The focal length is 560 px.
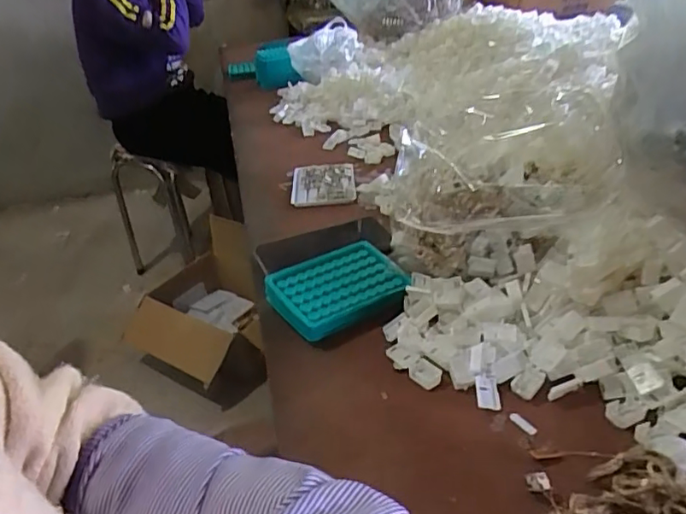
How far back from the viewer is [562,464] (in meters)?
0.417

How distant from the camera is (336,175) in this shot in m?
0.887

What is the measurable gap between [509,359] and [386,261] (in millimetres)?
184

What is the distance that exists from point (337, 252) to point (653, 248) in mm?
310

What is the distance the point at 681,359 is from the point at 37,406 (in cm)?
47.0

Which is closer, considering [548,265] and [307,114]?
[548,265]

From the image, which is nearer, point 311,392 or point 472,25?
point 311,392

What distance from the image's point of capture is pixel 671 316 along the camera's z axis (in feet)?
1.588

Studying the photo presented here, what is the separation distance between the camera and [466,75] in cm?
113.9

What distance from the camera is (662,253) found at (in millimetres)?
501

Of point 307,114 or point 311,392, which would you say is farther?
point 307,114

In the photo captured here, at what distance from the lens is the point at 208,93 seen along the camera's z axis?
1.965 m

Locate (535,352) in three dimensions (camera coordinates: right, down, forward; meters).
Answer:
(0.167, 0.083, 0.491)

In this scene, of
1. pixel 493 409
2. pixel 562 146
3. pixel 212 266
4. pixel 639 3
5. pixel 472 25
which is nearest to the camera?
pixel 493 409

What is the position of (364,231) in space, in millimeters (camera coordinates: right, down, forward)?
(28, -34, 747)

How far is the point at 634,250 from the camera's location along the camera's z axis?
1.685 feet

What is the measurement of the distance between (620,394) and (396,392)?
0.183m

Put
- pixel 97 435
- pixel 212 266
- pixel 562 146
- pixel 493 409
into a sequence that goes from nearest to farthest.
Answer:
1. pixel 97 435
2. pixel 493 409
3. pixel 562 146
4. pixel 212 266

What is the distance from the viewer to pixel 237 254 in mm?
1785

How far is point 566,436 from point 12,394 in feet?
1.262

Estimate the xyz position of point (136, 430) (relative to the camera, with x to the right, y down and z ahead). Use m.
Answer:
(-0.126, 0.106, 0.337)

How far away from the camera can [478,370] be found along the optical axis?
478mm

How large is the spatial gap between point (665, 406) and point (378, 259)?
301mm
